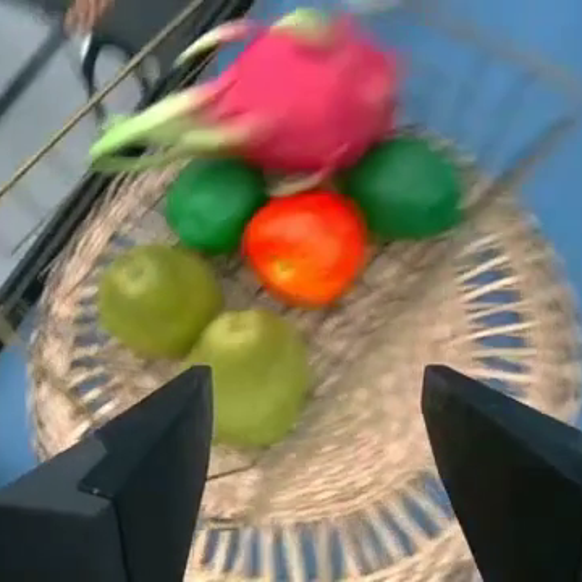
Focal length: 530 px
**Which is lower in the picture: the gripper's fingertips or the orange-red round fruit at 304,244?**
the gripper's fingertips

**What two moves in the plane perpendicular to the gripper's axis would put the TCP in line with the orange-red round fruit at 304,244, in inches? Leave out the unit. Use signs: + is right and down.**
[0.3, 0.9]

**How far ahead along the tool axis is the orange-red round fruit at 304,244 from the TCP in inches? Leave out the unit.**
8.3

